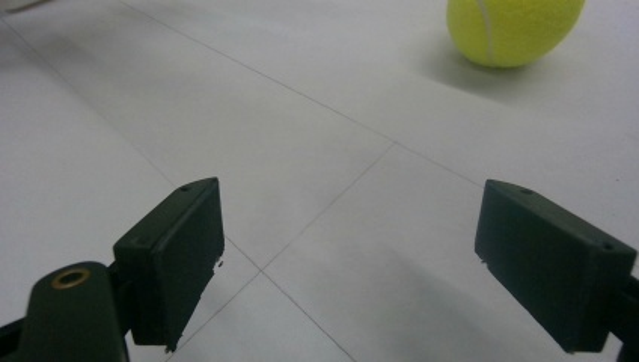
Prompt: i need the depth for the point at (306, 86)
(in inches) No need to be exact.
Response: Roughly 8 in.

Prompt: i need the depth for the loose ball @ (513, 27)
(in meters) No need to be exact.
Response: About 0.16 m from the camera.

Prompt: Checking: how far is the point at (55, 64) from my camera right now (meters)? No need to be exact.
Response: Maybe 0.26 m.

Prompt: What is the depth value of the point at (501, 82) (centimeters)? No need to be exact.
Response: 19 cm.

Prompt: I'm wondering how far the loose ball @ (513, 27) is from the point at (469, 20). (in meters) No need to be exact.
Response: 0.02 m or so.

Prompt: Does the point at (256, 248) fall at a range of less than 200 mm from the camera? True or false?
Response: true

